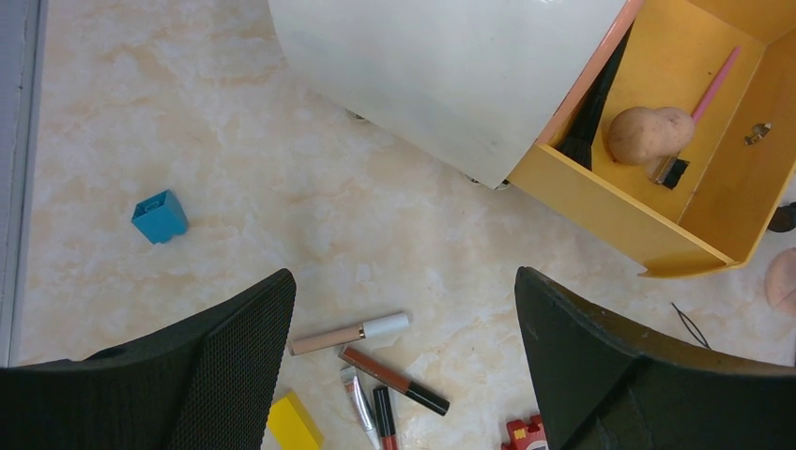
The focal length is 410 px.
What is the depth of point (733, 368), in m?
0.06
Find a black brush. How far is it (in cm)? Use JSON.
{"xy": [578, 140], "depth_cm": 27.9}
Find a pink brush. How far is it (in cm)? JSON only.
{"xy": [711, 91], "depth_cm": 29.6}
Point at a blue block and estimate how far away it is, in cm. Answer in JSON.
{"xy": [159, 220], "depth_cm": 34.7}
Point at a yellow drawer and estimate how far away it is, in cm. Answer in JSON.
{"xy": [717, 210], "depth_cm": 25.3}
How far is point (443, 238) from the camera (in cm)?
37.7
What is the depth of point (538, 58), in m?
0.17
